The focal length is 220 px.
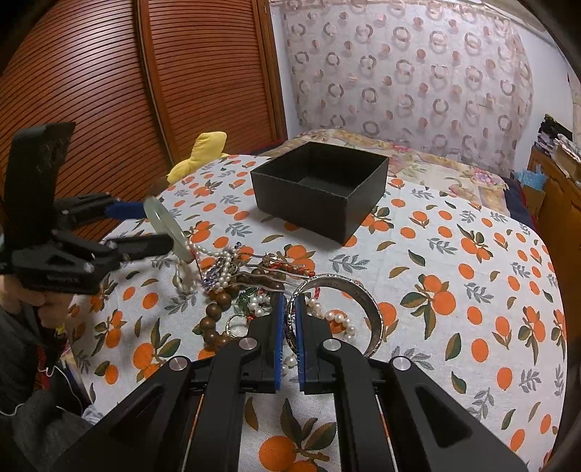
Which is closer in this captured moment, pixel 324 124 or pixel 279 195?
pixel 279 195

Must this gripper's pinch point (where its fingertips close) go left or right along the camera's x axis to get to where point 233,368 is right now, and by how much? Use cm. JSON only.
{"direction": "left", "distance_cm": 2.0}

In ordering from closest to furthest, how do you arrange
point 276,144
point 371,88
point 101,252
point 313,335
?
point 313,335, point 101,252, point 276,144, point 371,88

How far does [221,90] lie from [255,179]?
3.080ft

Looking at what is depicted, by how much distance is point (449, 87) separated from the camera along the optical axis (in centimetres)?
112.3

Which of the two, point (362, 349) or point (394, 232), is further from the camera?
point (394, 232)

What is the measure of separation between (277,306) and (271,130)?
1.38 m

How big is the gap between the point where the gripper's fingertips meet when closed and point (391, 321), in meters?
0.09

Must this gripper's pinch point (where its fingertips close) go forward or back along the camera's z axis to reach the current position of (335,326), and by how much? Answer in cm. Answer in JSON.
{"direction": "forward", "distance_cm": 3.5}

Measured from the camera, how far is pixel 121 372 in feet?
0.45

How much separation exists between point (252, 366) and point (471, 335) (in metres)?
0.18

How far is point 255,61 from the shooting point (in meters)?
0.93

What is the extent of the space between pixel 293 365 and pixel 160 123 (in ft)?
3.03

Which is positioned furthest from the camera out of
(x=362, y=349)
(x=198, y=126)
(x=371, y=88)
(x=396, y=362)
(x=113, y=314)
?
(x=371, y=88)

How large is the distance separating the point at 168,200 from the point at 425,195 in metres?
0.43

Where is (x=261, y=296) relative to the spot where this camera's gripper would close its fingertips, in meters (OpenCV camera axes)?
(-0.024, 0.006, 0.053)

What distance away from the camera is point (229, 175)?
397 mm

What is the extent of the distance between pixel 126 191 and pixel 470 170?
1699 mm

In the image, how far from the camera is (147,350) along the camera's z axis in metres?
0.16

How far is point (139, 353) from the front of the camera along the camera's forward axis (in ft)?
0.51

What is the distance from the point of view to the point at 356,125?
1.84 m

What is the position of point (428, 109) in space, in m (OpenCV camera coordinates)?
(1.185, -1.158, 1.368)

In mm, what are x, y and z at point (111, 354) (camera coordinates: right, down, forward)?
(-177, 109, 150)

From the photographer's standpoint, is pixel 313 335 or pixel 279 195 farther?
pixel 279 195

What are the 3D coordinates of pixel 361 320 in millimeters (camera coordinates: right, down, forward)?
(58, 60, 165)

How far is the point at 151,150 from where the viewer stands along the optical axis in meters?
0.72

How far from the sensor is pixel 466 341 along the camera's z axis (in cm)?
12.9
